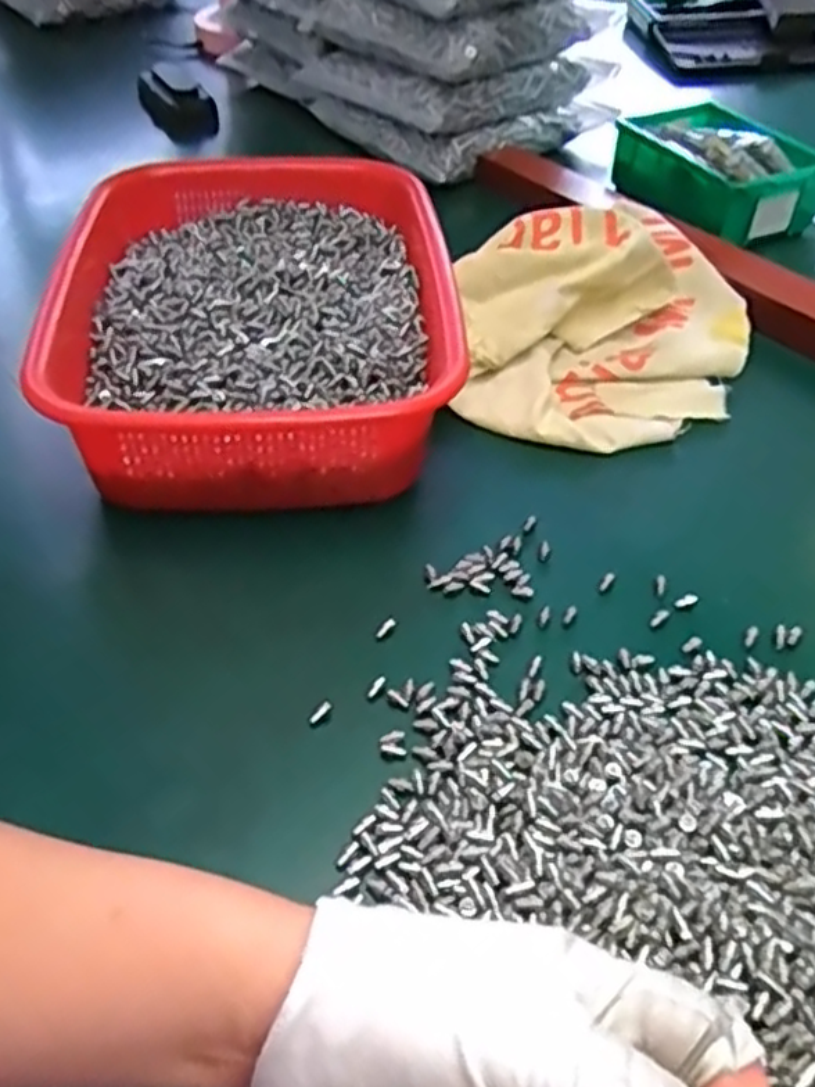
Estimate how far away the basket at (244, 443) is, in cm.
50.9
